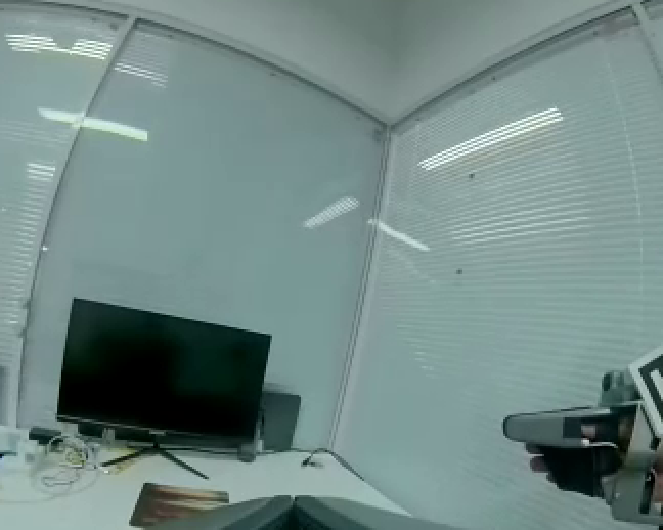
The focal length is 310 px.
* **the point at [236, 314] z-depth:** 1089 millimeters.
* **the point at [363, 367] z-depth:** 1252 millimeters.
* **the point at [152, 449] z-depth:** 757 millimeters.
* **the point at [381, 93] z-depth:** 1672 millimeters.
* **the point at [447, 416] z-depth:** 856 millimeters.
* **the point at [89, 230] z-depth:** 862 millimeters.
